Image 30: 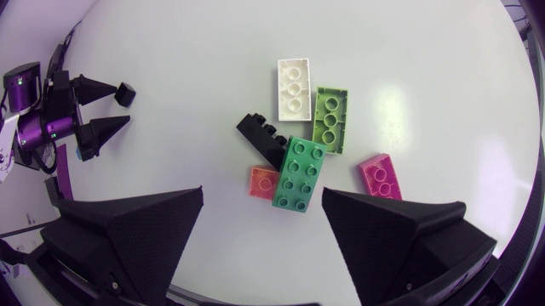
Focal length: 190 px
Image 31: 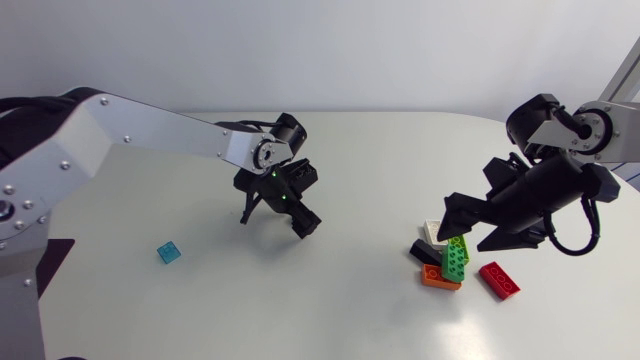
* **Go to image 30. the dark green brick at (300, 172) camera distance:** 16 cm
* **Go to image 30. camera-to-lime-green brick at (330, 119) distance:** 18 cm
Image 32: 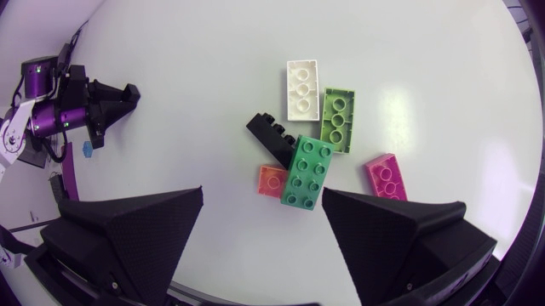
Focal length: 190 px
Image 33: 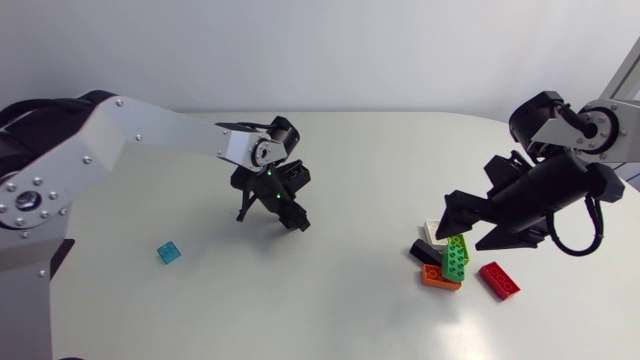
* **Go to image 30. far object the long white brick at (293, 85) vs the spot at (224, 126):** the spot at (224, 126)
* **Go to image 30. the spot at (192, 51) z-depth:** 24 cm
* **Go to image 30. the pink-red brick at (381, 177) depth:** 16 cm
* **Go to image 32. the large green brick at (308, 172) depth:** 16 cm
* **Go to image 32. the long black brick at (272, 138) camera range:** 19 cm
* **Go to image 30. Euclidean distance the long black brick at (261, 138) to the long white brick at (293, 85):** 6 cm
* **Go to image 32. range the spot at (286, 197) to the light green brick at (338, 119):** 9 cm
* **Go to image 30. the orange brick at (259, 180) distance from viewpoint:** 20 cm
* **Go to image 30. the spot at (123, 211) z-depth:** 5 cm
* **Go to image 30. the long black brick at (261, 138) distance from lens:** 18 cm
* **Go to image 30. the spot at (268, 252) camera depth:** 22 cm
